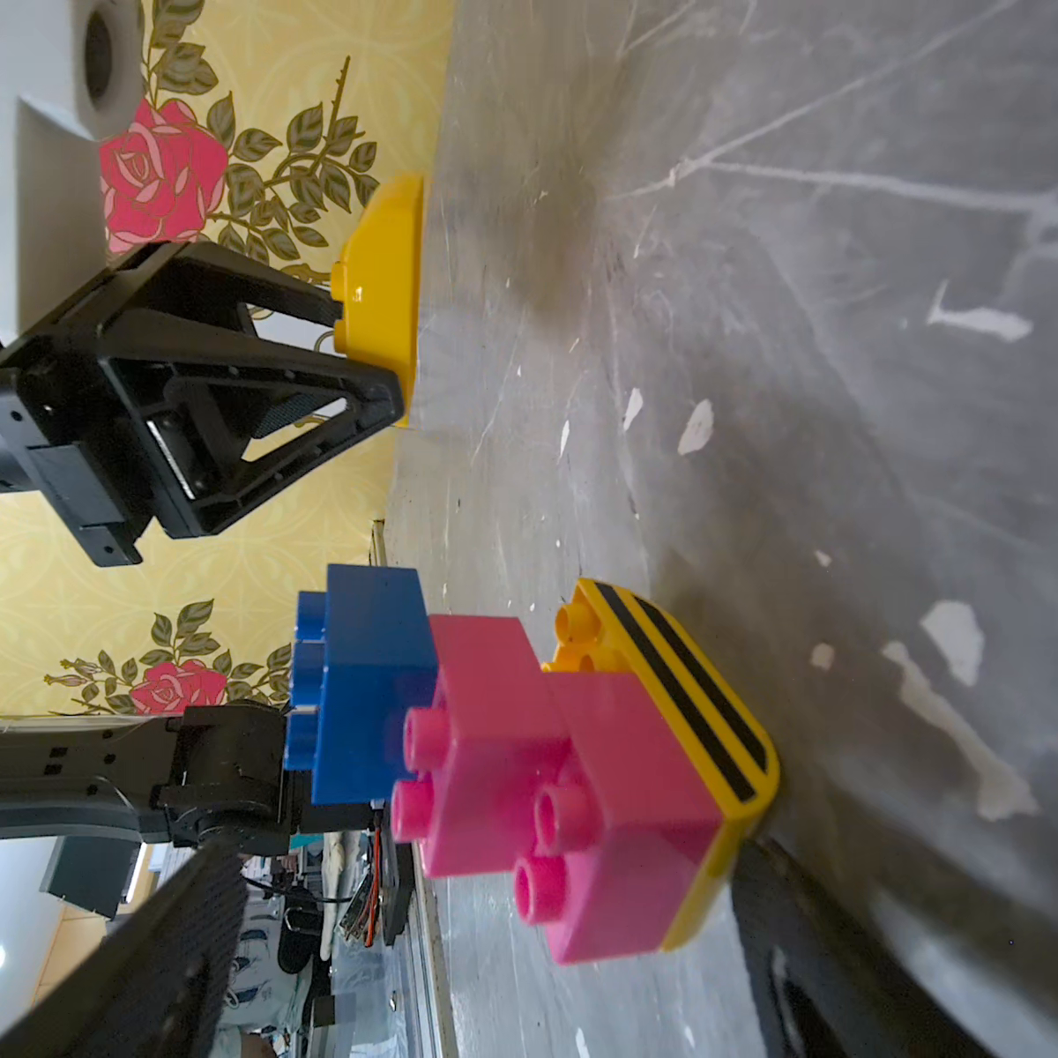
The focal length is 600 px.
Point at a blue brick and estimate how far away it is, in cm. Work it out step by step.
Location: (379, 681)
Edges: (291, 681), (433, 691)
Size in pixels = √((433 - 291)² + (691 - 681)²) = 142 px
True size ≈ 2.4 cm
Depth = focal length · true size / size in pixels = 600 · 2.4 / 142 = 10.1 cm
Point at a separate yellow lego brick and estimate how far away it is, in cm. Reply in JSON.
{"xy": [620, 633], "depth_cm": 11.4}
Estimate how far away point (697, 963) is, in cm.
11.2
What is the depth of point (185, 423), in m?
0.173
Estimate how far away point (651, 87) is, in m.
0.148
